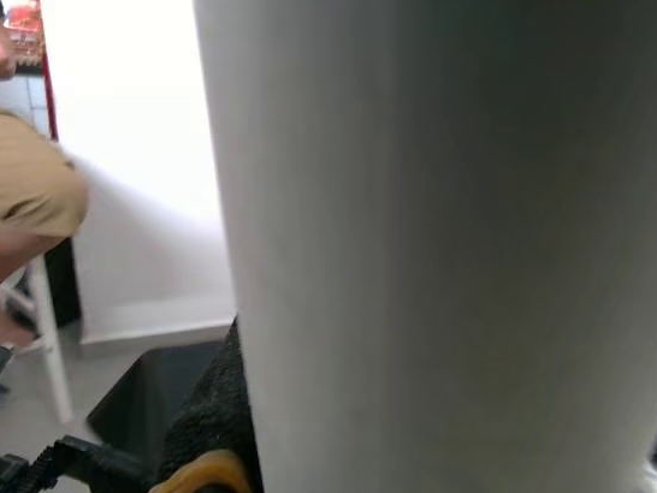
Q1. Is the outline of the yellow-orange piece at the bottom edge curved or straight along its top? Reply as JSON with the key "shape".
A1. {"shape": "curved"}

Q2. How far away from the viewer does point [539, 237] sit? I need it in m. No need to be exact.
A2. 0.05

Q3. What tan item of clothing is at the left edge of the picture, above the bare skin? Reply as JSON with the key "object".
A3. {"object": "shorts"}

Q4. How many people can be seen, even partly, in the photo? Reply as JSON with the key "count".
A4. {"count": 1}

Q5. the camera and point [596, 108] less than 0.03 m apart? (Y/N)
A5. N.

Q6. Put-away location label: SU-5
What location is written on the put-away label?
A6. SU-5

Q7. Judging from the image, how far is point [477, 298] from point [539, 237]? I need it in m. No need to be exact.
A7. 0.01

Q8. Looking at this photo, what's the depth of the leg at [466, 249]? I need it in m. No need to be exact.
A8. 0.05

